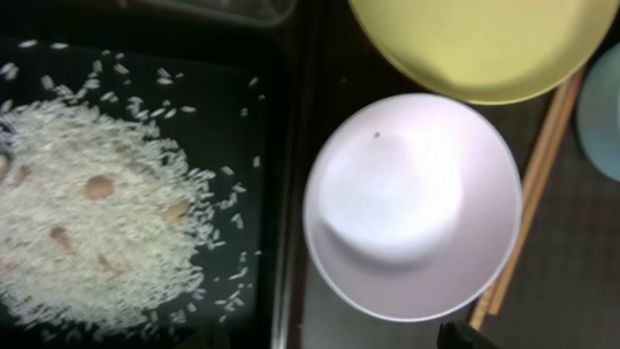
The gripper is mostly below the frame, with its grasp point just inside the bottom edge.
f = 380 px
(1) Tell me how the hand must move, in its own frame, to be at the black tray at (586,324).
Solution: right: 19.0 cm, down: 12.8 cm, forward: 14.0 cm
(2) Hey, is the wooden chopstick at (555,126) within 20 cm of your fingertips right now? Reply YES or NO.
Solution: NO
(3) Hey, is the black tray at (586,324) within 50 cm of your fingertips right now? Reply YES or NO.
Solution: YES
